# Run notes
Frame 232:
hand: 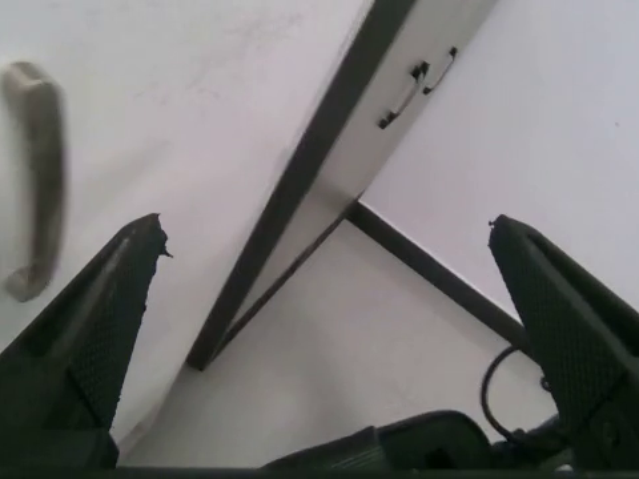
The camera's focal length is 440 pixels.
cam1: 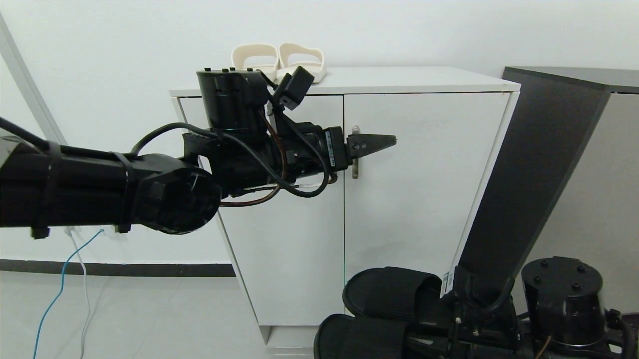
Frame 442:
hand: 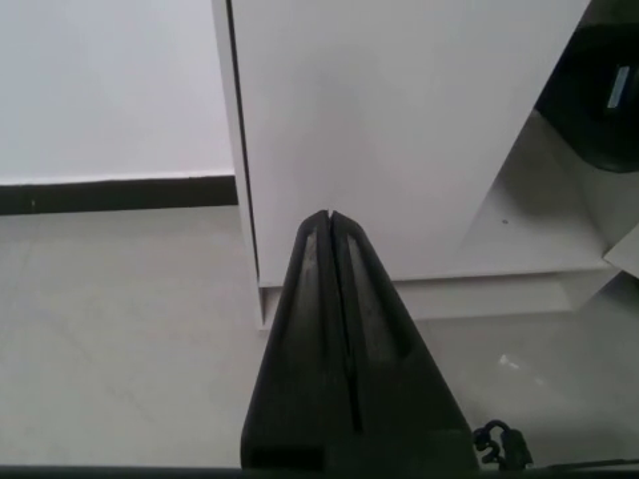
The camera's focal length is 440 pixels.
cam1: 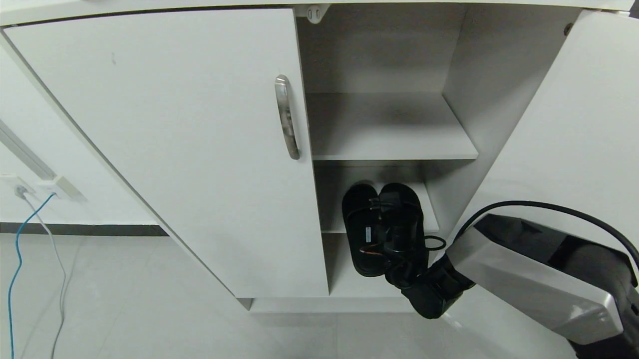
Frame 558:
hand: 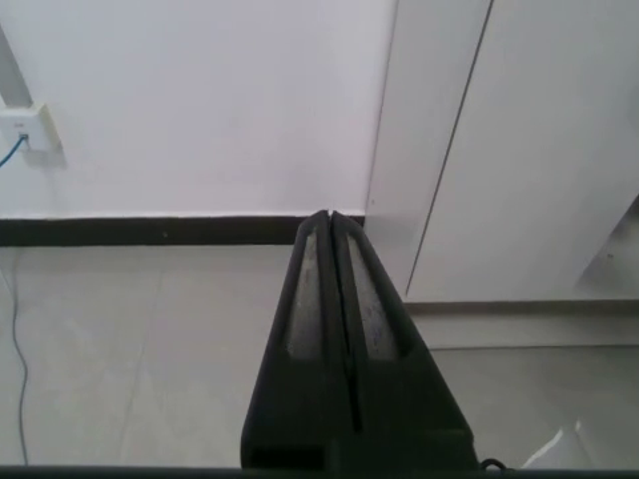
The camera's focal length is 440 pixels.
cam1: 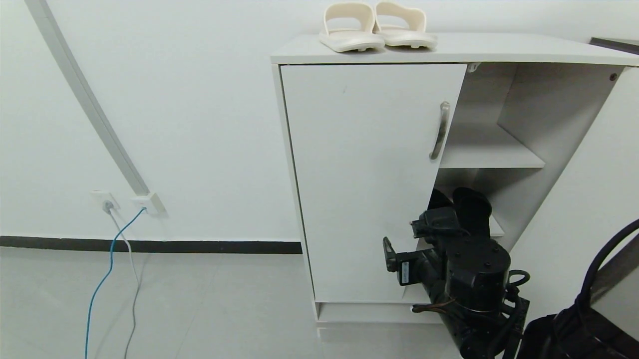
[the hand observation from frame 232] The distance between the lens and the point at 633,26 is 0.922 m.
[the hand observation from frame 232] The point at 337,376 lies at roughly 1.006 m from the camera.
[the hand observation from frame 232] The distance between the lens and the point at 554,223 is 1.163 m.
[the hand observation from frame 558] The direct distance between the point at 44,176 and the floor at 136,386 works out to 0.338 m.
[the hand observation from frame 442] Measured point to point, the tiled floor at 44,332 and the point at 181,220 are 0.234 m apart.
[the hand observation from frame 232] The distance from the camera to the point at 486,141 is 1.131 m.
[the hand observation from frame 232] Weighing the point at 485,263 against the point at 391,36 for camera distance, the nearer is the point at 391,36.
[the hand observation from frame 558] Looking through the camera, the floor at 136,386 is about 0.558 m away.
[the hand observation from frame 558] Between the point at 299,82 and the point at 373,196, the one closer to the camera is the point at 299,82.
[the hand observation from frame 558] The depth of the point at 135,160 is 0.616 m.
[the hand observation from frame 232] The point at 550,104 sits 1.041 m from the camera.
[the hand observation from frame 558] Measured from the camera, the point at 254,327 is 0.631 m away.
